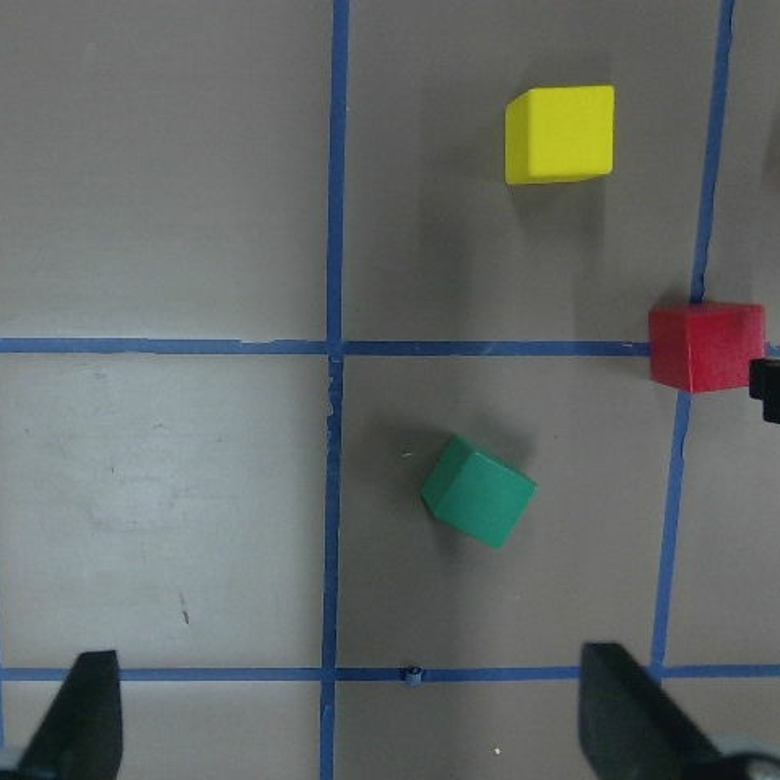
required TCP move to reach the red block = 24.1 centimetres right, 5.2 centimetres up and 30.8 centimetres forward
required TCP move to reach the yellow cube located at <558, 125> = 14.2 centimetres right, 17.9 centimetres up and 29.6 centimetres forward
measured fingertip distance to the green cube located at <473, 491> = 32.6 centimetres
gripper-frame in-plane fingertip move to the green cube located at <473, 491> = 10.2 centimetres right and 3.9 centimetres down
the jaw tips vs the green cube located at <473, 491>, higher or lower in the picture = lower
